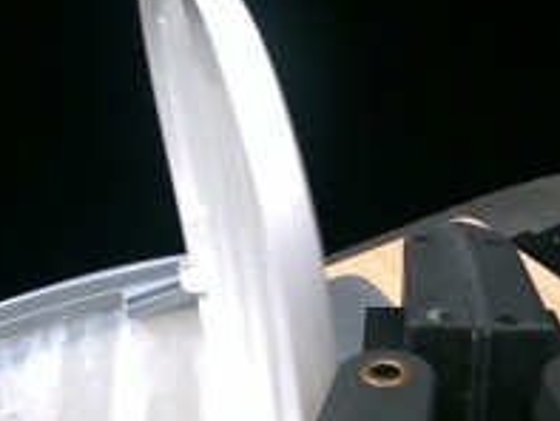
When you look at this picture and think about how far things are from the camera, which would you say is nearer, point column 189, row 337 or point column 370, row 29? Tell me briefly. point column 189, row 337
How far away does the liner located at column 58, row 411 sit from the point where this was shot? Tell me briefly. The liner located at column 58, row 411 sits about 9.9 inches away.
i need the depth for point column 157, row 351
Tell me briefly. Estimated at 10.1 inches.
please estimate depth for point column 442, row 274
Tell me briefly. It's roughly 3.6 inches from the lens.
Estimate the distance that separates the liner located at column 58, row 411 and point column 442, row 274. Tell me briefly. I get 8.1 inches.
What's the distance to point column 436, row 172 from the camera position? Tell me briefly. 54.1 inches from the camera.
Estimate how far from the lens point column 103, row 197 is. Tell me briefly. Looks like 40.9 inches.
